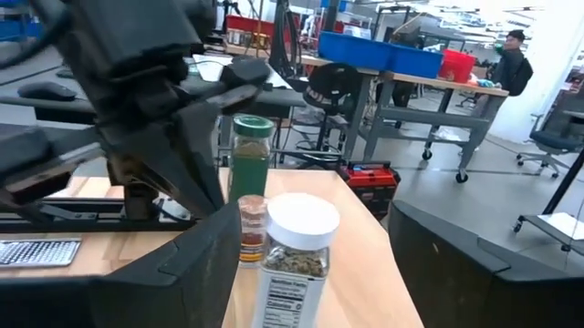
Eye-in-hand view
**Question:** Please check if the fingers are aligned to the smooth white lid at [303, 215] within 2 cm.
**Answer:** nope

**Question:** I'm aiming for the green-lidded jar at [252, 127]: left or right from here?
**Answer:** left

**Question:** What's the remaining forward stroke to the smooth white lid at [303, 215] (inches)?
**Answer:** about 2.6 in

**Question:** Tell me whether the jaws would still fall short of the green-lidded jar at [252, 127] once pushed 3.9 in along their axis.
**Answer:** yep

